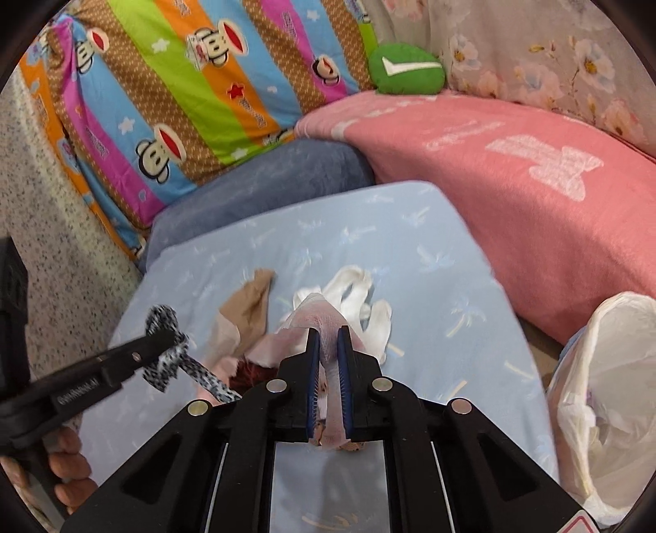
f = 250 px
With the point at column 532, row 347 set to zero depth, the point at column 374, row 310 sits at -0.101 m.
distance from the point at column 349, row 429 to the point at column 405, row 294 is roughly 0.209 m
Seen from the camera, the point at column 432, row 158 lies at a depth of 0.413 m.
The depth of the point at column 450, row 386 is 0.181 m.
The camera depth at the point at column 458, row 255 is 0.277 m.
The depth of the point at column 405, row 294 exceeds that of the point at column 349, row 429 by 0.193 m.
